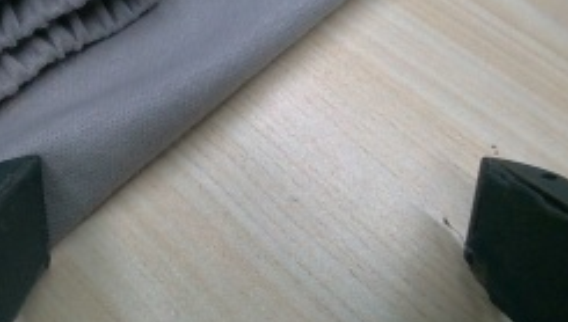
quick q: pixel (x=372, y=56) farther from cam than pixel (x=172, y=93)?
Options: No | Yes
Yes
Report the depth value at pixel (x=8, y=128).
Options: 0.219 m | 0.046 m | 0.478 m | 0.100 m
0.100 m
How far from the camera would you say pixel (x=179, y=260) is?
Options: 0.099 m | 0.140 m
0.099 m
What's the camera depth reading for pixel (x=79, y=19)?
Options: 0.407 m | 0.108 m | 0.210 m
0.108 m
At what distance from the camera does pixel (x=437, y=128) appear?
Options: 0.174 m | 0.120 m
0.120 m
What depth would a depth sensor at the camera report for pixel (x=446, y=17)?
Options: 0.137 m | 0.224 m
0.137 m
